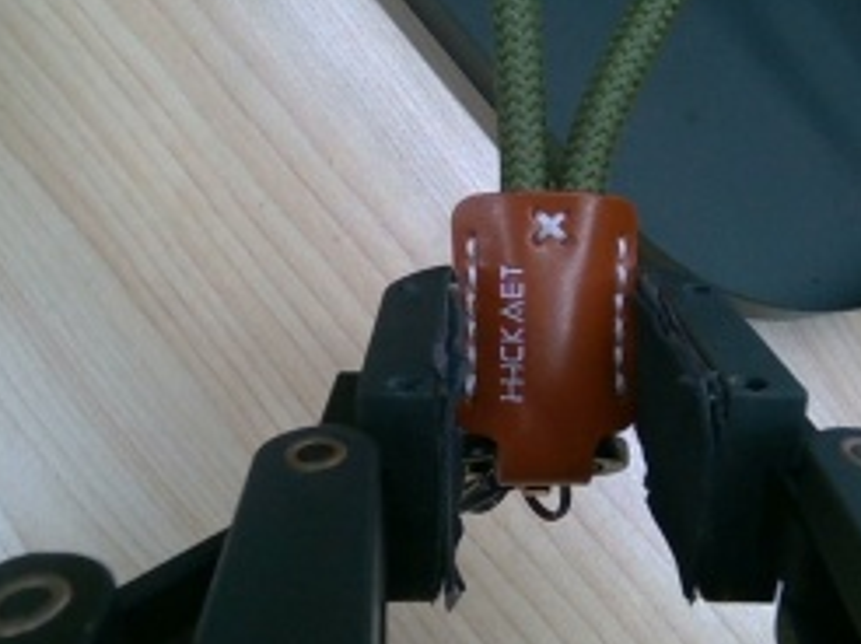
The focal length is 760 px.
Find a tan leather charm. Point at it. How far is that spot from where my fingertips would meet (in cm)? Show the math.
Where the fingertips would meet: pixel (541, 344), depth ≈ 11.2 cm
Tan leather charm: pixel (540, 243), depth ≈ 8.4 cm
Forward = object depth - fingertip depth = 8.4 - 11.2 = -2.8 cm
Right of the fingertips ≈ -0.2 cm
Down from the fingertips ≈ -1.3 cm
Distance = sqrt(forward^2 + right^2 + down^2) = sqrt((-2.8)^2 + (-0.2)^2 + (-1.3)^2) = 3.1 cm
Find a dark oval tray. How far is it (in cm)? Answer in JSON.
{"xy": [831, 155], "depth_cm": 25.1}
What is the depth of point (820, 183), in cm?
24.9
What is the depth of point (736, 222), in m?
0.246
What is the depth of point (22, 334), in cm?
23.1
